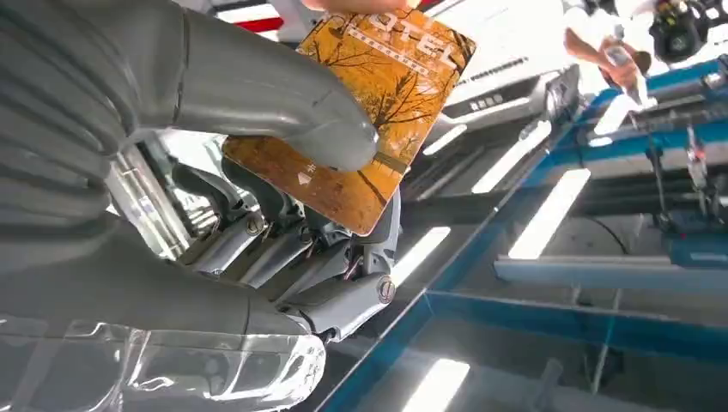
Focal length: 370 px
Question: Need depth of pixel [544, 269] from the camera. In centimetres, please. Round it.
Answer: ~241 cm

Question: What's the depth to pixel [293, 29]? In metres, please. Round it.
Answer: ~1.26 m

